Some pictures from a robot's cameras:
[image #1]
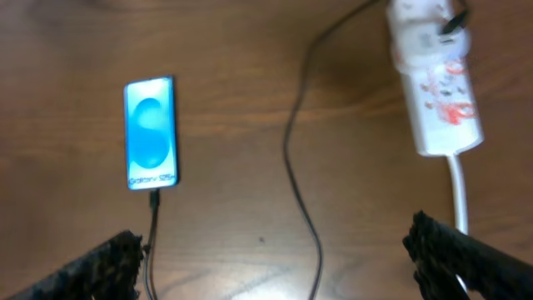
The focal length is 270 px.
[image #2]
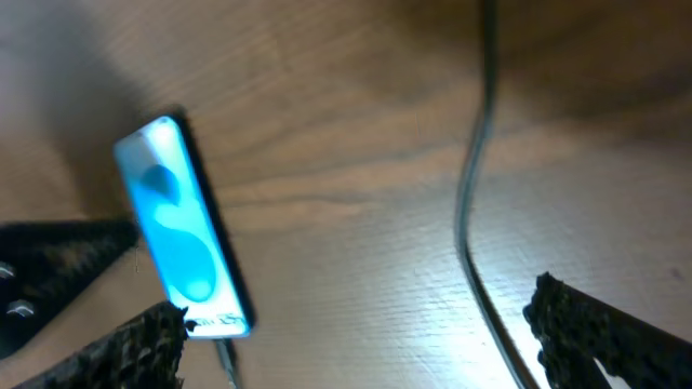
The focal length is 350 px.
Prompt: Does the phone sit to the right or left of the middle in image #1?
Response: left

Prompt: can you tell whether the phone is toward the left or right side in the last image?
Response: left

